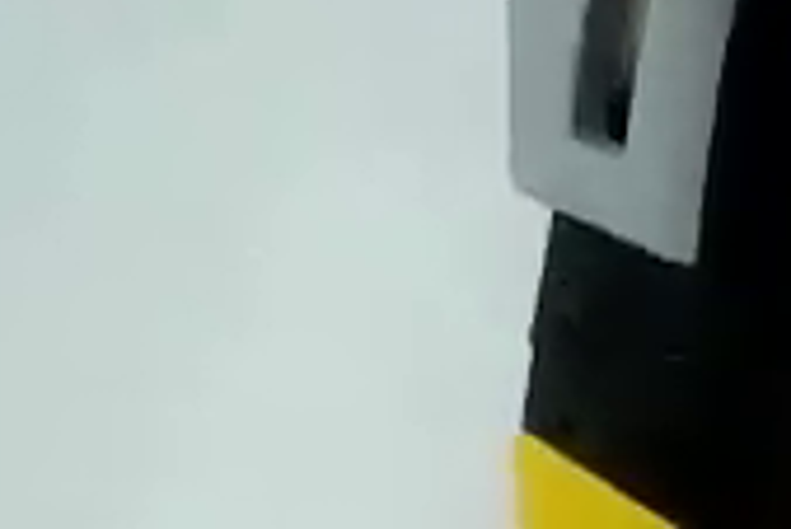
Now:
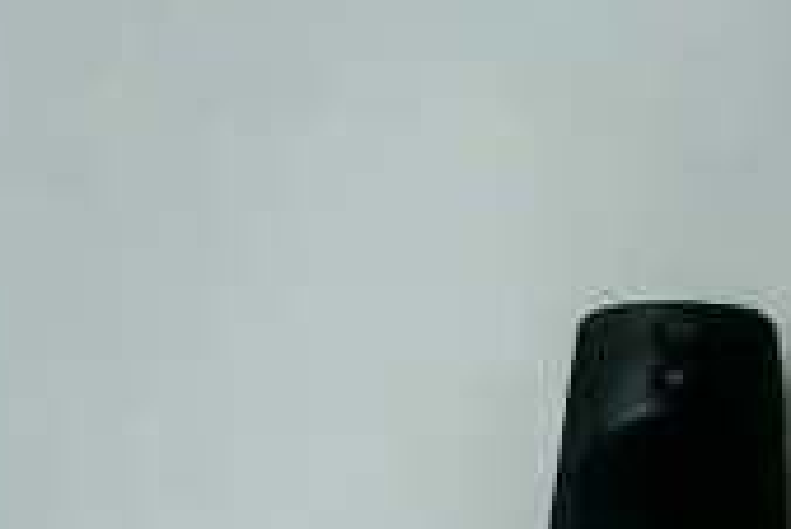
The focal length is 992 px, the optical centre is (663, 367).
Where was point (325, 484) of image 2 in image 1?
out of view
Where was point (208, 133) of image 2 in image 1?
[26, 200]
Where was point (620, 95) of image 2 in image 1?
[418, 122]
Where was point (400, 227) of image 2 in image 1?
[183, 280]
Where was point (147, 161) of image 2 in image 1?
out of view
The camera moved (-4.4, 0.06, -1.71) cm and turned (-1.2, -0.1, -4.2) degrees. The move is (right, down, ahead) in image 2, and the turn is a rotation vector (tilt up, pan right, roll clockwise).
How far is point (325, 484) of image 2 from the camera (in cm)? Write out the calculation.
Same point in image 1: out of view, so can't triangulate
Estimated depth: about 17.2 cm
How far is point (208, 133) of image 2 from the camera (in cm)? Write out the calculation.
Same point in image 1: (26, 200)
Lens distortion: too large to triangulate
Estimated depth: about 23.5 cm
